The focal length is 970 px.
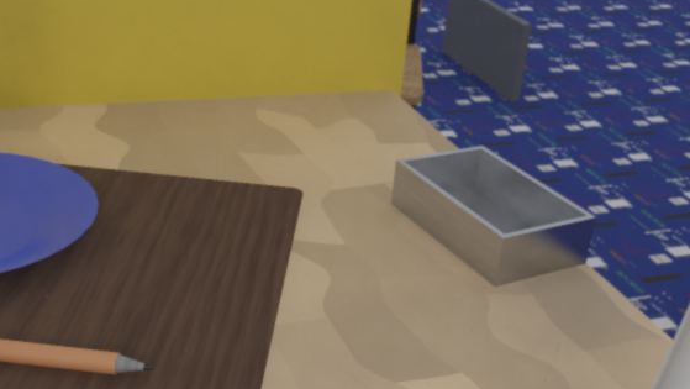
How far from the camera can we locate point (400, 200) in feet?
2.837

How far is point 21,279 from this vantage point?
711 mm

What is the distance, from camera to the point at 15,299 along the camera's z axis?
27.06 inches

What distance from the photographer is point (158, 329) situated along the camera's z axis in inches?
26.37

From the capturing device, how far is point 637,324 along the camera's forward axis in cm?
73.2

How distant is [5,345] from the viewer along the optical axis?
617 mm

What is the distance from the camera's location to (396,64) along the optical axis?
3.750 feet

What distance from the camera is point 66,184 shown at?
81.4 cm
